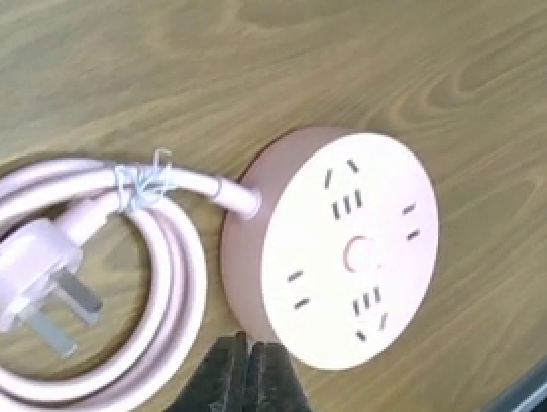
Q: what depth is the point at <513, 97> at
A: Measured from the camera, the point at <513, 97> is 42.4 centimetres away.
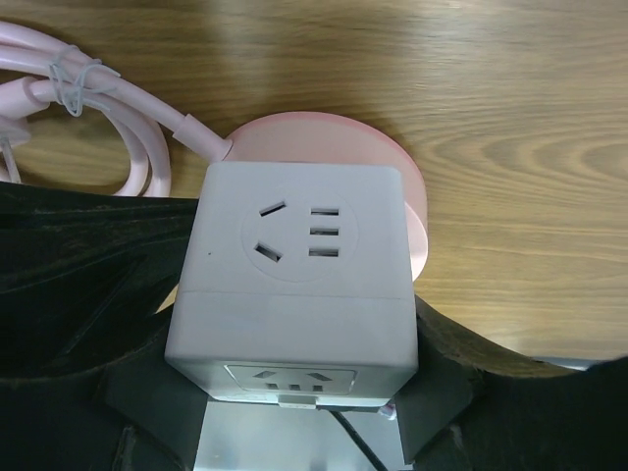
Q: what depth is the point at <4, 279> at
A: Measured from the camera, the point at <4, 279> is 8.0 centimetres away.
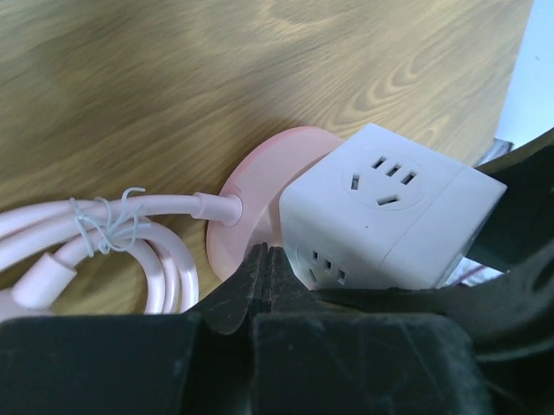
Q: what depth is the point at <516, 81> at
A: Measured from the camera, the point at <516, 81> is 45.5 centimetres away.
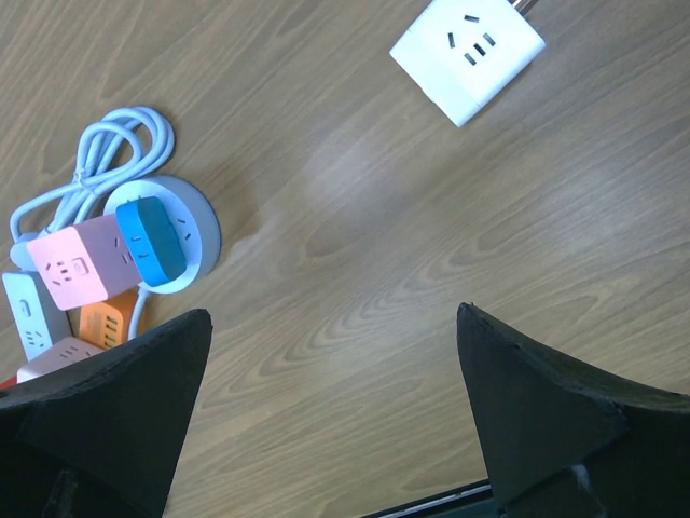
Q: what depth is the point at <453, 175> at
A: Measured from the camera, the point at <453, 175> is 30.4 centimetres away.
